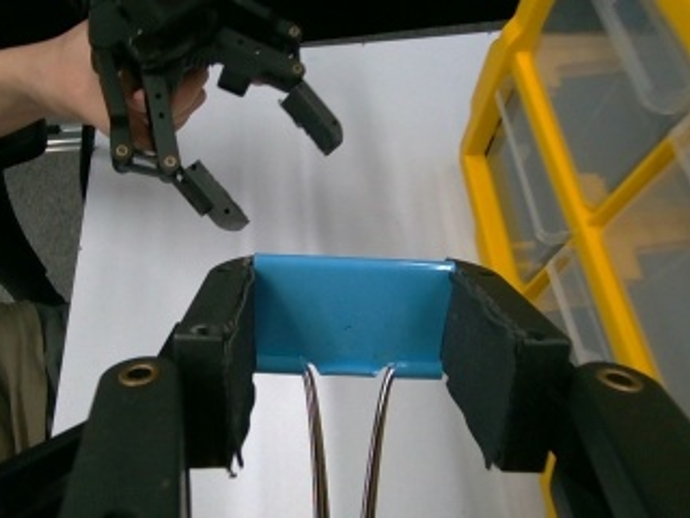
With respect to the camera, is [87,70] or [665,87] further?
[87,70]

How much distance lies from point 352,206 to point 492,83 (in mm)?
133

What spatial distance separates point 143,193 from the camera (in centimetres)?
37.6

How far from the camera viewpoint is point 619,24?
19.4cm

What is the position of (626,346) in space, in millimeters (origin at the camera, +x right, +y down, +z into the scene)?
(120, 38, 212)

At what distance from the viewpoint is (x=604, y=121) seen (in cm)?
22.7

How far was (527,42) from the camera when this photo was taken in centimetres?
28.5

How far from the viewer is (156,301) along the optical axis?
13.14 inches

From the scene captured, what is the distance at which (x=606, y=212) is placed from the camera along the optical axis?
224 millimetres

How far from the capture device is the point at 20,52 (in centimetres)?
26.7

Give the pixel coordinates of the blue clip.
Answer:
[348,309]

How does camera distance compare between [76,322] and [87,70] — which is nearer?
[87,70]

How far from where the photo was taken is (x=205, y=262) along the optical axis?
1.150 feet

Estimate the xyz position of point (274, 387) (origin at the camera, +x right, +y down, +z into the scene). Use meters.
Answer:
(-0.048, 0.086, 0.311)

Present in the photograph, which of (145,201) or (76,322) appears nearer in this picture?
(76,322)

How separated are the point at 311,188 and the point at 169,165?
0.172 m

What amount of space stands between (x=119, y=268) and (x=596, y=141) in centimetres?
31.8

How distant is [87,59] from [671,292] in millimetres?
297
